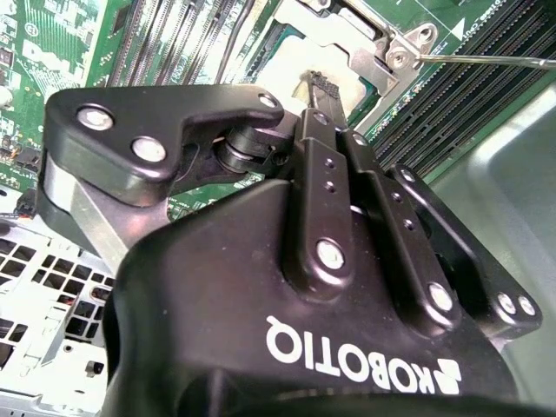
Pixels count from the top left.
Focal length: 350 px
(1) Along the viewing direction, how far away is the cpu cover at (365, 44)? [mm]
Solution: 138
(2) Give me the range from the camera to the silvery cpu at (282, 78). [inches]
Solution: 6
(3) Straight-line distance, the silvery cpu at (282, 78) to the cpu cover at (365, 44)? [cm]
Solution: 4
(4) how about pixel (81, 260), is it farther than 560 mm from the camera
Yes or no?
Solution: No
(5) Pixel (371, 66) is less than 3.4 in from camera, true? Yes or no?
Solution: No
